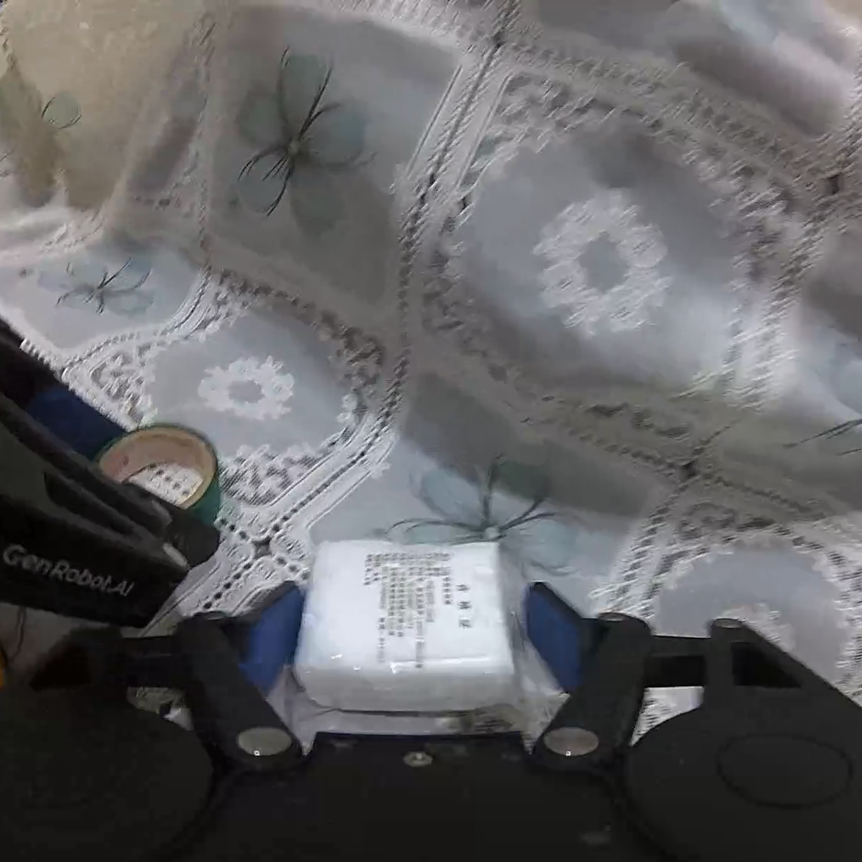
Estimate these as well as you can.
1. Is the gripper opening of 3.5in wide enough to fit around the white wrapped packet at pixel column 408, row 622?
yes
2. Does the green tape roll at pixel column 166, row 468 appear to the left or to the right of the white wrapped packet at pixel column 408, row 622 in the frame?
left
3. Image-space vertical direction of the white wrapped packet at pixel column 408, row 622 relative to the green tape roll at pixel column 166, row 468: up or down?
down
